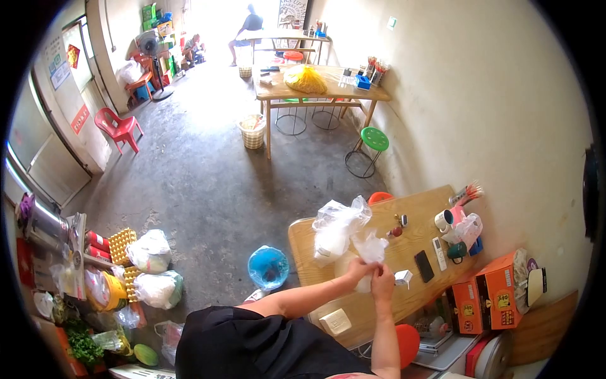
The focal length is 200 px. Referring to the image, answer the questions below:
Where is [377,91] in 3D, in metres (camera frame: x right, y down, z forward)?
(0.698, -0.915, 1.500)

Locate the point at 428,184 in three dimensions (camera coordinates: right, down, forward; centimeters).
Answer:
(103.5, -6.4, 133.4)

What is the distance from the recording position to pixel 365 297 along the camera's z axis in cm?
66.7

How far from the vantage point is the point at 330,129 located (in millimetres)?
2118

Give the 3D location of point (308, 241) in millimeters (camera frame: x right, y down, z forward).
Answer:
(30, 203, 797)

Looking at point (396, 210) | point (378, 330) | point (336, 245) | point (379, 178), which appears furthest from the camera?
point (379, 178)

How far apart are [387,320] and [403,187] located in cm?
146.2

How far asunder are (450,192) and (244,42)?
9.987 ft

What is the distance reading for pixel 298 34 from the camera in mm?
2054

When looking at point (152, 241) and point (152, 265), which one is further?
point (152, 241)

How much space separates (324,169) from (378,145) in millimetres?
567

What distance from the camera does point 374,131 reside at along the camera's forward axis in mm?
1603

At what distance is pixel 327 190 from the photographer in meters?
1.755

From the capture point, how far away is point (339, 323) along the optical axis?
58.6 centimetres

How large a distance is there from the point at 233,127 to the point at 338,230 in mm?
1729

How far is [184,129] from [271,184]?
1226mm

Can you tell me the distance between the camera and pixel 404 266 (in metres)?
0.773

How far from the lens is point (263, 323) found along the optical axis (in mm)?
227

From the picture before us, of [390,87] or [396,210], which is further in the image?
[390,87]

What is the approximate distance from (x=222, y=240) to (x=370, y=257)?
119.7cm

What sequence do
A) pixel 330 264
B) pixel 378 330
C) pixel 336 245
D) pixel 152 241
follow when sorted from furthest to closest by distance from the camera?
pixel 152 241
pixel 330 264
pixel 336 245
pixel 378 330

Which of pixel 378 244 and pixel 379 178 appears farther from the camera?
pixel 379 178

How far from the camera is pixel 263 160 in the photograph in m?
1.814
